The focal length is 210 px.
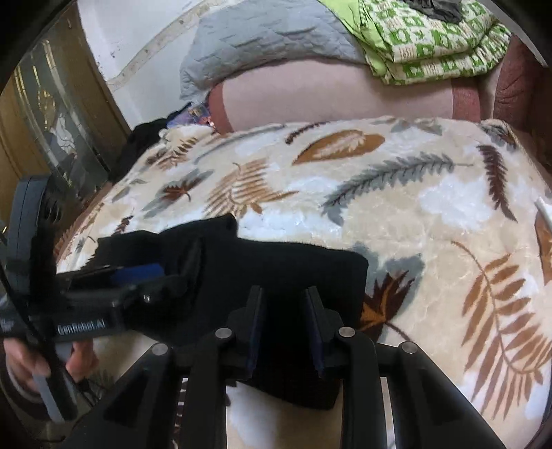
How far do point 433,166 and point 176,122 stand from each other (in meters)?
0.800

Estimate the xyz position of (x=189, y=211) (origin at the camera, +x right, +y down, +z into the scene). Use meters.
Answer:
(-0.149, -0.043, 0.319)

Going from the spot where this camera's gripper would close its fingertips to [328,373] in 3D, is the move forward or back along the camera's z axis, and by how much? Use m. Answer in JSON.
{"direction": "back", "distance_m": 0.063}

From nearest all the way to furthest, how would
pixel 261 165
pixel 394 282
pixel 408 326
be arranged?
pixel 408 326, pixel 394 282, pixel 261 165

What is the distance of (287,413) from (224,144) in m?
0.516

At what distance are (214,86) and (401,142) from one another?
0.579 m

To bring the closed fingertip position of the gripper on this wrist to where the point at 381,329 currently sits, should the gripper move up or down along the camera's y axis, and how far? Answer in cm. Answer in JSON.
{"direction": "down", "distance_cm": 3.4}

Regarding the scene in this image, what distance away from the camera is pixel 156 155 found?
0.601 metres

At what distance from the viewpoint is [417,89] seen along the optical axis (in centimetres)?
30.9

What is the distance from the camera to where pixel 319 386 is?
0.108 meters

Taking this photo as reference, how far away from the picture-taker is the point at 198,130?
0.585 m

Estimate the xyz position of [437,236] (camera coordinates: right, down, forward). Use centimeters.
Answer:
(15.1, -0.2, 16.5)

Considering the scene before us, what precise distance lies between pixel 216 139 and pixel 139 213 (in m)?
0.313

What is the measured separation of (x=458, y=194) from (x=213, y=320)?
29.1 centimetres

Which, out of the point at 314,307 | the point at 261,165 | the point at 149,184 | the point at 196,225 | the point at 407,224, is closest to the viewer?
the point at 314,307

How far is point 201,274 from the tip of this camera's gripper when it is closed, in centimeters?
8.4

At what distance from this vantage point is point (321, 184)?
0.873 ft

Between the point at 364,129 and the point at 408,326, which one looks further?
the point at 364,129

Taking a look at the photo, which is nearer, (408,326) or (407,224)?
(408,326)

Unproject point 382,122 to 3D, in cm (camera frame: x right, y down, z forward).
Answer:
(21.1, -24.4, 36.2)

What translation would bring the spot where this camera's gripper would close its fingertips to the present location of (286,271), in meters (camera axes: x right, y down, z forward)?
(0.002, -0.012, 0.026)

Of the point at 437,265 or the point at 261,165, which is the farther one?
the point at 261,165

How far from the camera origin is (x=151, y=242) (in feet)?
0.770

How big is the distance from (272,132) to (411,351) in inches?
18.89

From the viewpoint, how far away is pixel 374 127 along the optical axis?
13.67 inches

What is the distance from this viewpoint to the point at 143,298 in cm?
12.0

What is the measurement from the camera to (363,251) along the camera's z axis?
7.45 inches
